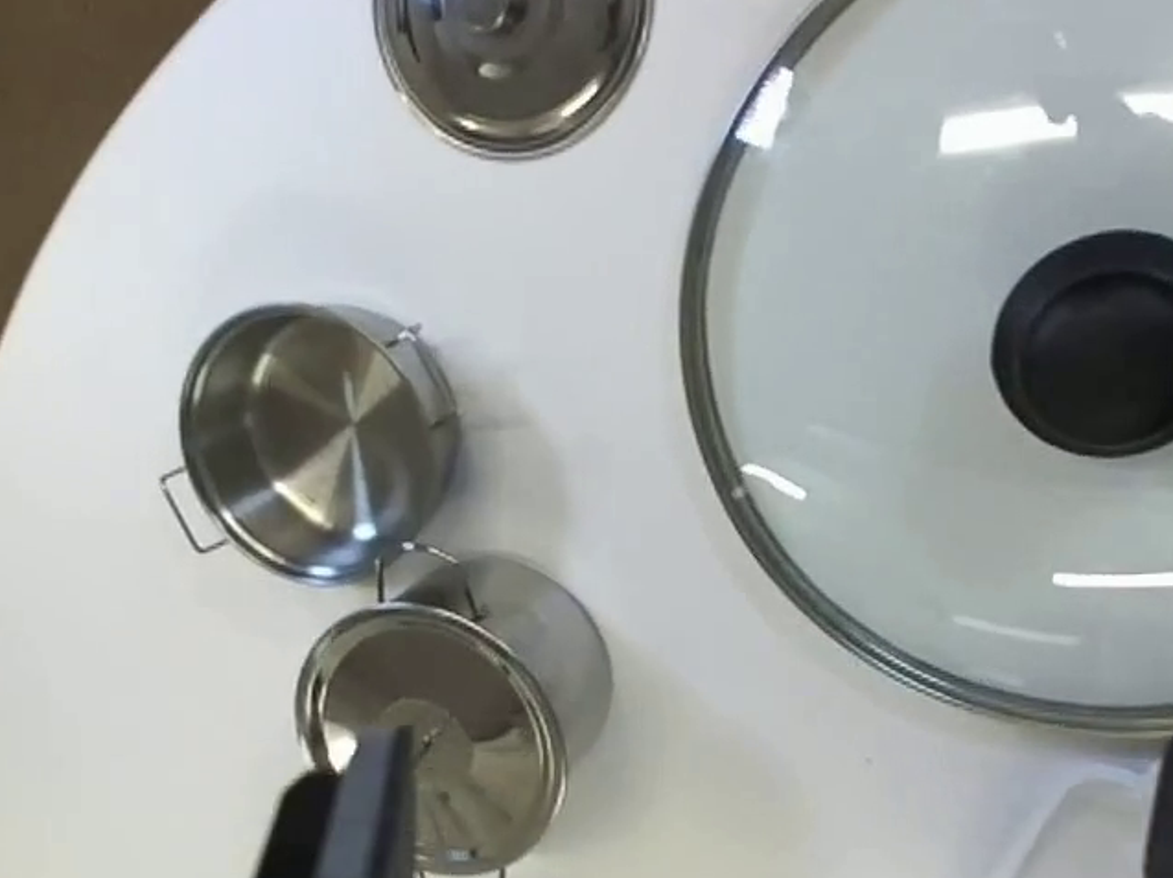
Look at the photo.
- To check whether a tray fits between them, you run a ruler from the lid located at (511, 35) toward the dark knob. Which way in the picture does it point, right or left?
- Right
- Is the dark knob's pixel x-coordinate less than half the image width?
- No
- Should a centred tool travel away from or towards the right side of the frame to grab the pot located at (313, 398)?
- Away from
